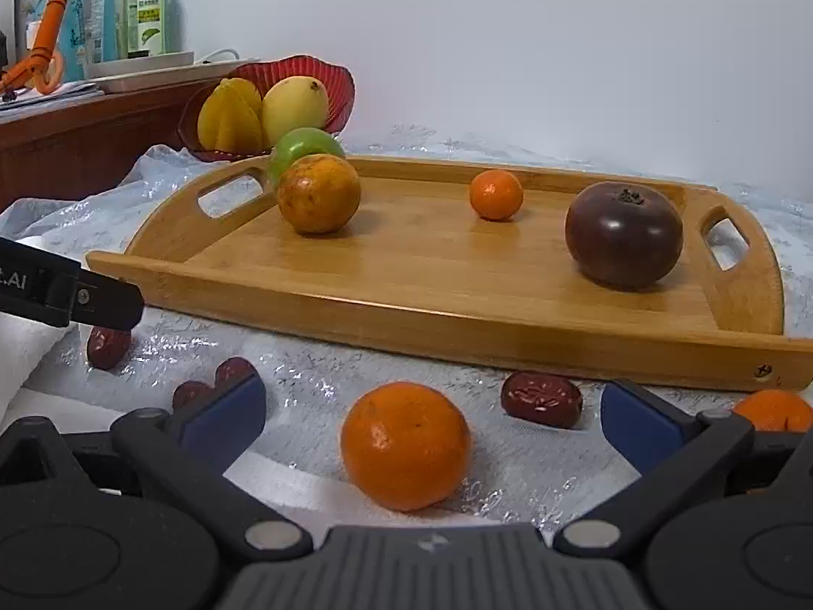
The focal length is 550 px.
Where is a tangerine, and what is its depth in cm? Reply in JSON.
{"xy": [402, 436], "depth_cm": 15.3}
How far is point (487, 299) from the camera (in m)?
0.269
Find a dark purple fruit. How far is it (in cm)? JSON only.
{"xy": [622, 231], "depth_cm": 26.1}
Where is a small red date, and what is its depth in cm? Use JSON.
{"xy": [533, 396], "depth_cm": 19.1}
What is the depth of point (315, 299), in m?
0.233
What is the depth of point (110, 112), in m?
0.525
